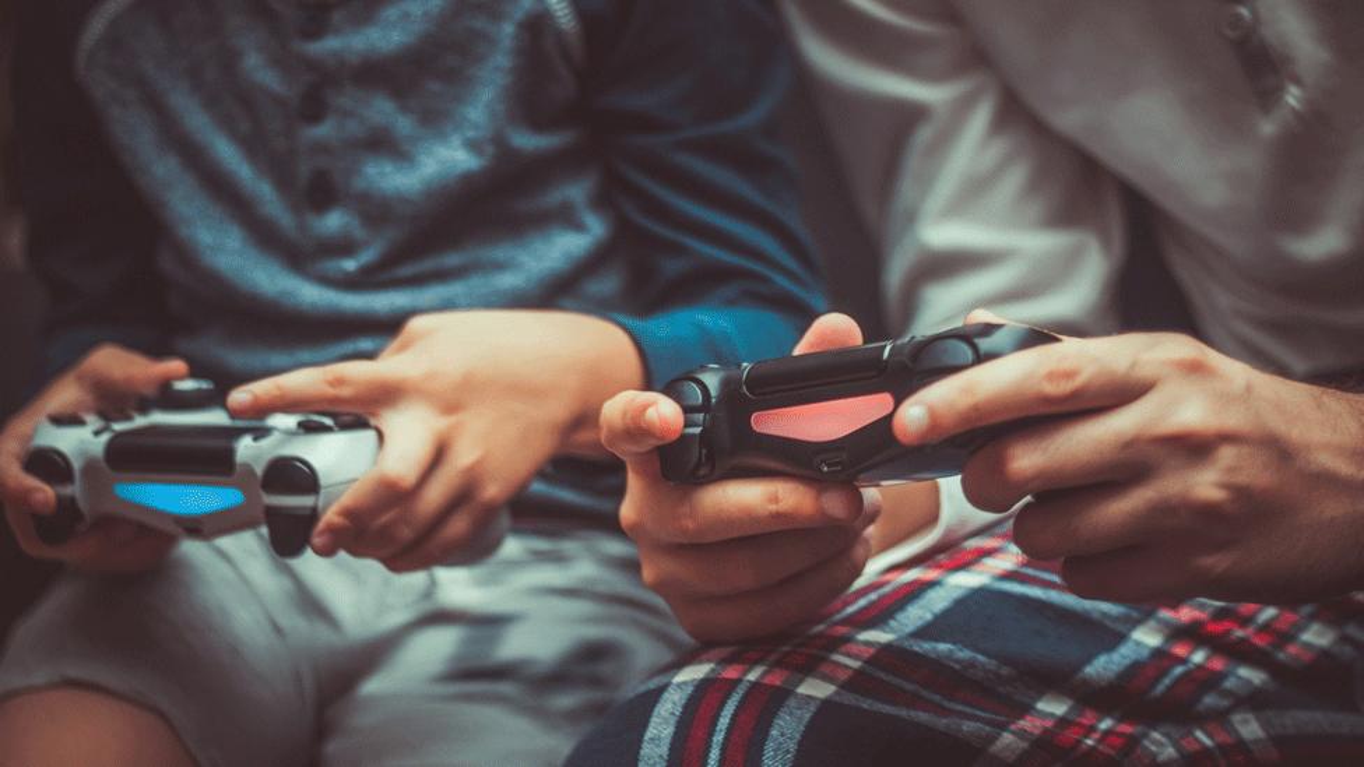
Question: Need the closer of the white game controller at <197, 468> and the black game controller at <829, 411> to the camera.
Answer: It's the black game controller.

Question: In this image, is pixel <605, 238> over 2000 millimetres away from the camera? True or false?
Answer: False

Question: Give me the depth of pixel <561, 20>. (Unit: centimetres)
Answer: Roughly 84.8 centimetres from the viewpoint.

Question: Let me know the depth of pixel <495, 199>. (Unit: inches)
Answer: Close to 34.6 inches.

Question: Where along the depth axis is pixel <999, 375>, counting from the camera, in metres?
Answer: Pixel <999, 375> sits about 0.527 metres away.

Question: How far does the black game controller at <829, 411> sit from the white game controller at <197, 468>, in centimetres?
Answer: Around 28.5 centimetres, point to point.

